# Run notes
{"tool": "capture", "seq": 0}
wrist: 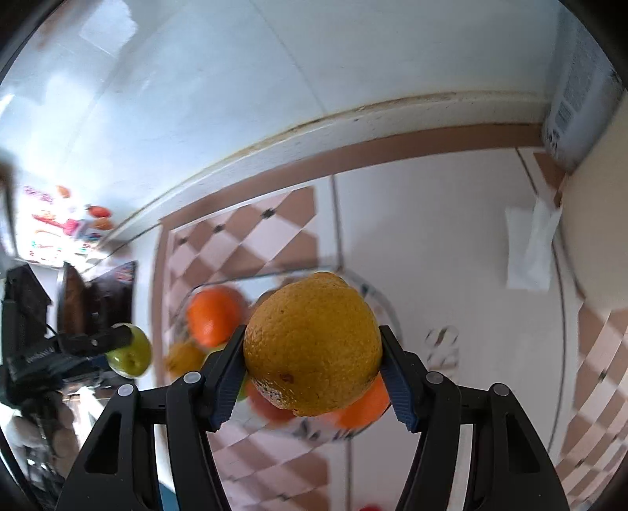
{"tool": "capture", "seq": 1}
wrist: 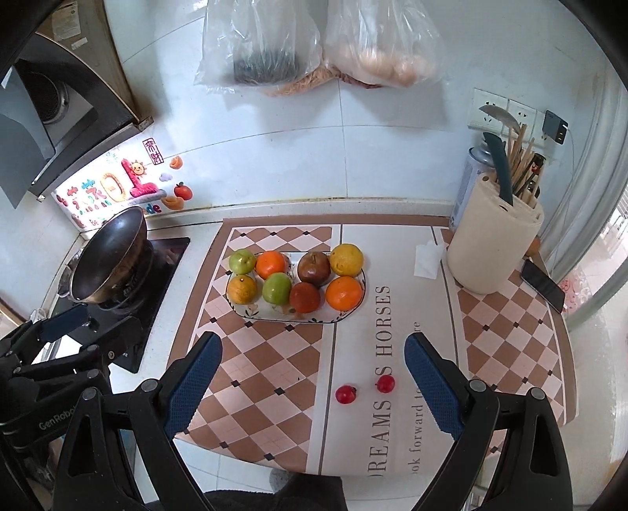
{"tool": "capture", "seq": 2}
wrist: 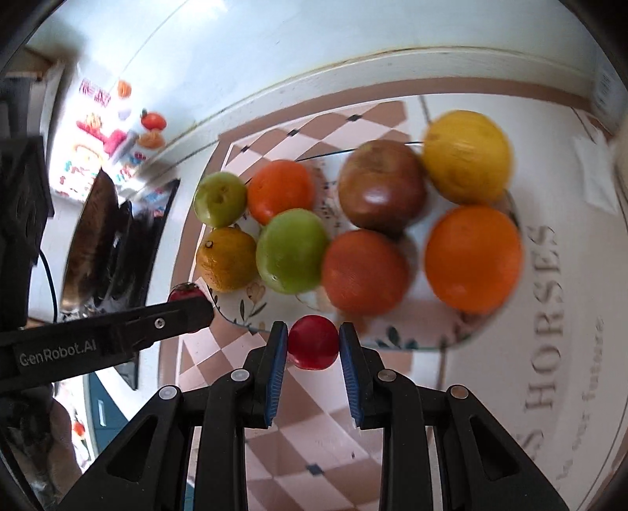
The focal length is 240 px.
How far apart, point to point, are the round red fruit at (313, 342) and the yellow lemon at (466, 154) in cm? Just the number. 12.8
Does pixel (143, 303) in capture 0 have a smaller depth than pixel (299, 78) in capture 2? no
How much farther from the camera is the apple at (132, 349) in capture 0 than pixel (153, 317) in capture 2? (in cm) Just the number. 9.2
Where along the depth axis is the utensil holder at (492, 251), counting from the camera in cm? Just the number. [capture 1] 33.3
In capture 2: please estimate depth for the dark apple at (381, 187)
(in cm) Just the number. 13.4
